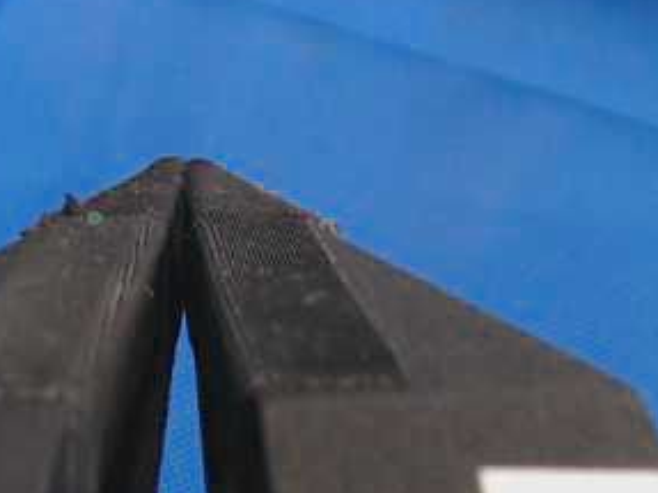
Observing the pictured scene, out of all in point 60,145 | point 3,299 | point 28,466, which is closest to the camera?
point 28,466

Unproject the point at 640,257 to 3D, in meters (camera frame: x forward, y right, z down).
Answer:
(0.294, 0.060, 0.002)

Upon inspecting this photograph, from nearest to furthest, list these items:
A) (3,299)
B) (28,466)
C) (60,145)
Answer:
(28,466)
(3,299)
(60,145)

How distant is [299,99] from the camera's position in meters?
0.305

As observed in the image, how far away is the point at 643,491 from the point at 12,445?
3.1 centimetres

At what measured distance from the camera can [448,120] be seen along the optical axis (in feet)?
1.008

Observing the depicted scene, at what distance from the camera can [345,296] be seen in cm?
9.9

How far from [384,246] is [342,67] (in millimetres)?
47

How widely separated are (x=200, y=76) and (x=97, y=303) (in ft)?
0.695

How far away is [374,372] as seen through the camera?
83mm

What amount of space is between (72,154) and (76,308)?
198mm

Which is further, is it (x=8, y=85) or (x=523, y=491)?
(x=8, y=85)

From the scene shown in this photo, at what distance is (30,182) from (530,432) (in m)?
0.220

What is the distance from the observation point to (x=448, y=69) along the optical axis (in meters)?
0.316

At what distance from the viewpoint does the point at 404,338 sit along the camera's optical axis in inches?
3.50

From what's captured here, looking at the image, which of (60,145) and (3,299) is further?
(60,145)

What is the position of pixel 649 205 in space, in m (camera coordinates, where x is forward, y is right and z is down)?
(0.301, 0.064, -0.008)

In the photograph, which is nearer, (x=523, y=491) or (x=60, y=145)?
(x=523, y=491)

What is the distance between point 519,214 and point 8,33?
0.113 m

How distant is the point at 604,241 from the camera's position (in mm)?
295

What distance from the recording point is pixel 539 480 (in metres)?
0.072

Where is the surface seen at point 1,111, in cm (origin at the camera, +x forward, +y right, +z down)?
(29.3, -6.7, -2.8)

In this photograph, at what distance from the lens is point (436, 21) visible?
0.324m
